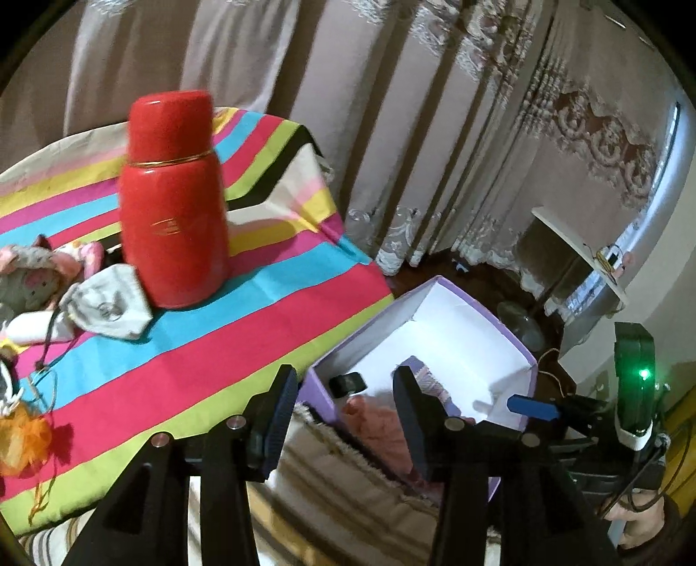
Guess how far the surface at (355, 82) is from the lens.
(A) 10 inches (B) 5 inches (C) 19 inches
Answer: C
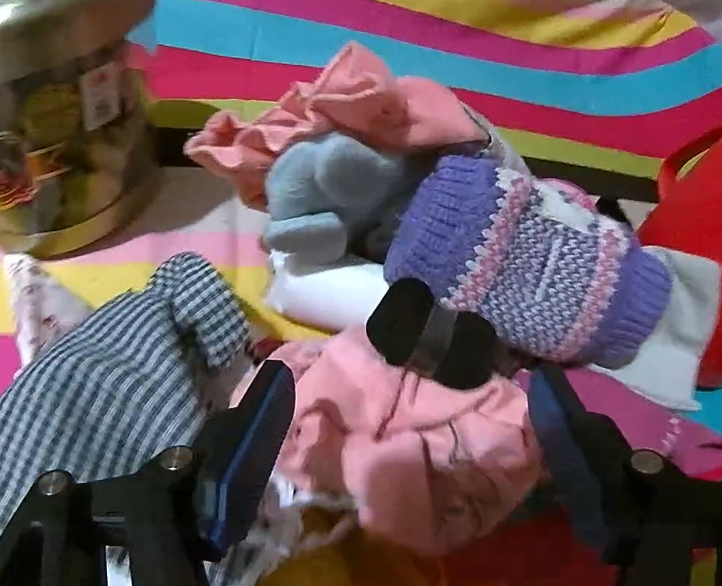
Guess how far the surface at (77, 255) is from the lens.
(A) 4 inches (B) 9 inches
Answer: B
